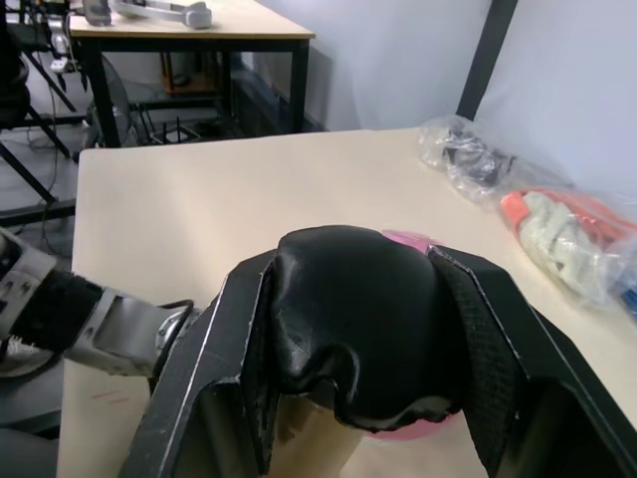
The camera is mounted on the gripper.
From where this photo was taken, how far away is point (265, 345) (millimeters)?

69 mm

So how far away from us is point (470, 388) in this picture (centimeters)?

7.1 cm

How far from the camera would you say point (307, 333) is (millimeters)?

67 mm

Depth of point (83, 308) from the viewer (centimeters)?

29.8 cm

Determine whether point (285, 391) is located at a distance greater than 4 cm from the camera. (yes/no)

yes

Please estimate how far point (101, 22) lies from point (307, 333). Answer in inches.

64.6 in

